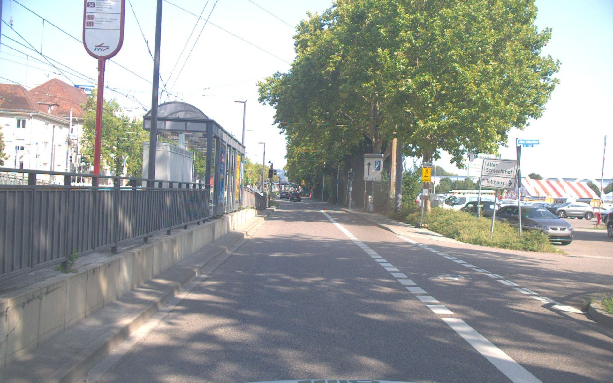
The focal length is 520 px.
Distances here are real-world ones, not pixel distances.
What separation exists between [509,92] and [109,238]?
22.0m

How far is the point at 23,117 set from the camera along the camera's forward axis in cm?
7382

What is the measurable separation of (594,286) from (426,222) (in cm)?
1449

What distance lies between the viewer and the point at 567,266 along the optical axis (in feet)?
38.3

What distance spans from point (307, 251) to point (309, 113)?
25529 millimetres

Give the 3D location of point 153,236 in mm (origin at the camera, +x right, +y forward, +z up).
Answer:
(-2556, 8317, -740)

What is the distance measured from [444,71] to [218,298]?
23391mm

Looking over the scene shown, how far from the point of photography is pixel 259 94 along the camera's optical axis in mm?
42228

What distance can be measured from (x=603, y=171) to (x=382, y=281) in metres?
29.8

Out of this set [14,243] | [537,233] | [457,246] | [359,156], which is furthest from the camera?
[359,156]

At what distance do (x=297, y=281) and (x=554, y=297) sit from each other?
3857 mm

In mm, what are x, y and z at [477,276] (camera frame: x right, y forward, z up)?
(2977, 9245, -1509)

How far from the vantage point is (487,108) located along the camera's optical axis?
20633 mm

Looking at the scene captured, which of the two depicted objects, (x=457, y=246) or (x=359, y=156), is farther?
(x=359, y=156)

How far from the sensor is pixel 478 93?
2084cm

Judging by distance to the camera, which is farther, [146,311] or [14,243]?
[146,311]

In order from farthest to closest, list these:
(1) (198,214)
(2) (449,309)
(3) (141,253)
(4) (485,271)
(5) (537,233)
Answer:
(5) (537,233)
(1) (198,214)
(4) (485,271)
(3) (141,253)
(2) (449,309)

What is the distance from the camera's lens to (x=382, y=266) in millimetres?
10196

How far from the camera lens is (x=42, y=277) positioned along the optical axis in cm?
457

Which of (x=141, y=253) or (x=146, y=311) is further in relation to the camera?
(x=141, y=253)

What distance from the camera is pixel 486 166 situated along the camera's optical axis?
60.7 ft

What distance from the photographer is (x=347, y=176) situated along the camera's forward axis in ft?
174

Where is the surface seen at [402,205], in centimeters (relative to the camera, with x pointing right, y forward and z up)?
(628, 3551, -114)
